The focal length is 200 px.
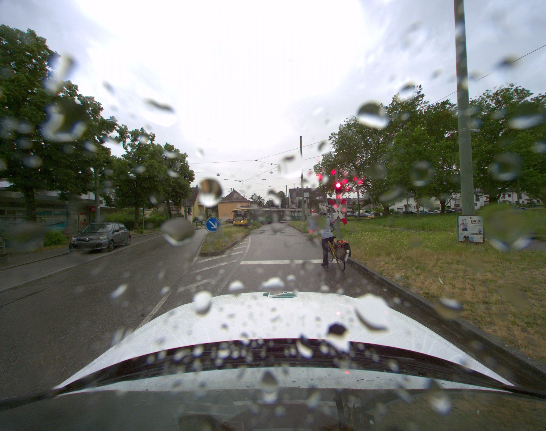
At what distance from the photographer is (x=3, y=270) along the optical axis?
7097 millimetres

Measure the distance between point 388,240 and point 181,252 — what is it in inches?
314

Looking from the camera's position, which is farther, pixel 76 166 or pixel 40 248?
pixel 76 166

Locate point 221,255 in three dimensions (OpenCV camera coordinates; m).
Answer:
(-2.31, 1.69, 8.49)

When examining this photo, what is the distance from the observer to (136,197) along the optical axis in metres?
21.7

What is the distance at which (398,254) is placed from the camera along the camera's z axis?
622 centimetres

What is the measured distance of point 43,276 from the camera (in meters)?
6.39

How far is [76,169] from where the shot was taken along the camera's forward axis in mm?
14873

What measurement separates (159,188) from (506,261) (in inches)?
1040

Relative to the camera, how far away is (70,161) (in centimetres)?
1326

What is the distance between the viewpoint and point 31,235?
1252cm

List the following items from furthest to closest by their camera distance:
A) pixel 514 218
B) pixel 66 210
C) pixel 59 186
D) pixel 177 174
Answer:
pixel 177 174
pixel 66 210
pixel 59 186
pixel 514 218

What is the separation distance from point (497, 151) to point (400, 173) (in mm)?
17880

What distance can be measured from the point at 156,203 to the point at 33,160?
64.9ft

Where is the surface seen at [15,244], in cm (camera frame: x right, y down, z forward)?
(-1557, 175, 1215)

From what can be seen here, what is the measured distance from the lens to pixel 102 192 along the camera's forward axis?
20430 mm

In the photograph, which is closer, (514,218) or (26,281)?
(26,281)

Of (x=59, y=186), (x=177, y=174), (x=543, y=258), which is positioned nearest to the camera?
(x=543, y=258)

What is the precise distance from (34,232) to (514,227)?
27.7 m

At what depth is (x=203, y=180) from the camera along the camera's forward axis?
345 inches

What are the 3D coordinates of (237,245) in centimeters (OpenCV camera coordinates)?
(-203, 160, 1064)

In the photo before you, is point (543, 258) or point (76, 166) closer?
point (543, 258)

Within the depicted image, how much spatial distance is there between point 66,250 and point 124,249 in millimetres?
2693
